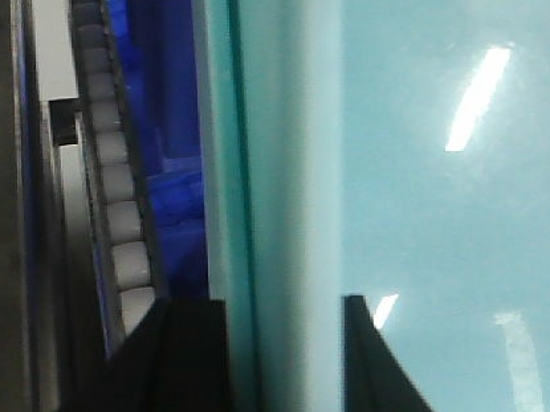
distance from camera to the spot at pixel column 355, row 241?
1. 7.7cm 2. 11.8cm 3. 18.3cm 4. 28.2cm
3.
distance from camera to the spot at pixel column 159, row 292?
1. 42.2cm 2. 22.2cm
1.
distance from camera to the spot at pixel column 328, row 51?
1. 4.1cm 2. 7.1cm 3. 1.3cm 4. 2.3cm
2.
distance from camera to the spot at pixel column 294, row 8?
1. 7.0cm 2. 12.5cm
1.
